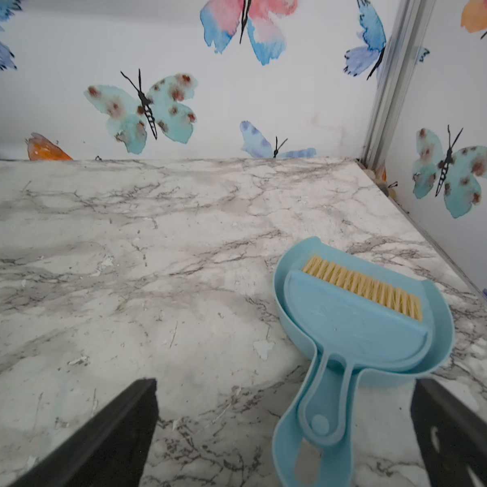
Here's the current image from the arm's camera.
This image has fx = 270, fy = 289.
Counting only the direction the gripper points, the brush is ahead of the jaw tips by 132 mm.
In the pointing direction, the distance still to close between the jaws and the blue dustpan is 91 mm.
The side offset from the fingertips to the brush works out to 71 mm right.
